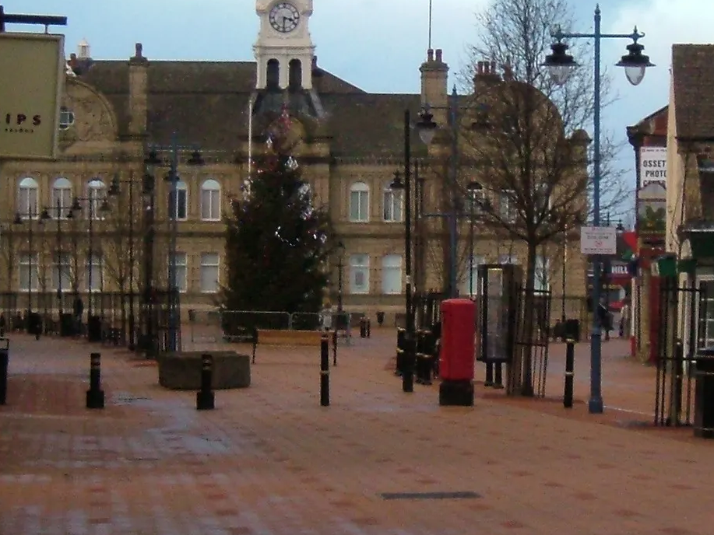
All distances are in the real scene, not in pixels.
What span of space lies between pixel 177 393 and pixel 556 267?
21.5 metres

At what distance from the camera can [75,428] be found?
1119 inches

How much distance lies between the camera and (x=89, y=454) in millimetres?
23936

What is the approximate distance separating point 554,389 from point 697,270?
10.2 meters

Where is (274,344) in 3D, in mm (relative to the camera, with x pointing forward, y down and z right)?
(64592, 2535, -2699)

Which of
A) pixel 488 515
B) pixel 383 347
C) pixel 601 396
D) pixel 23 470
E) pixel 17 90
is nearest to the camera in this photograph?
pixel 17 90

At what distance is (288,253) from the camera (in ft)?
259

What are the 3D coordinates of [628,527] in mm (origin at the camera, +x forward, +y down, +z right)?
(15974, 2123, 2216)

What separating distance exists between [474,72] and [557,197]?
12.0ft

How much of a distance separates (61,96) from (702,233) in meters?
37.0

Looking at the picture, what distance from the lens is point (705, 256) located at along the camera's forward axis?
49768 millimetres

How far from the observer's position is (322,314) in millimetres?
75958

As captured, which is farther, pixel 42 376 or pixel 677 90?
pixel 677 90

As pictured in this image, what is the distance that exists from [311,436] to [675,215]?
33.9 m

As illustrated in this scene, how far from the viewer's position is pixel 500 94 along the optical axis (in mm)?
40887

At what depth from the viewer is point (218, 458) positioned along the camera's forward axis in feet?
77.0

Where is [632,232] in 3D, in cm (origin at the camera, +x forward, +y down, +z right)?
(5200, -92, 736)

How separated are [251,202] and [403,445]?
55.0 meters

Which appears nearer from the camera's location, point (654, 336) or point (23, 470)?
point (23, 470)

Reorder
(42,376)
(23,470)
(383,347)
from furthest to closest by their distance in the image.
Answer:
(383,347) → (42,376) → (23,470)

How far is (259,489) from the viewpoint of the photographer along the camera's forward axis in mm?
19542

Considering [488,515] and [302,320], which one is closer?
[488,515]

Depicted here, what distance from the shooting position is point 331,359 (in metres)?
53.2
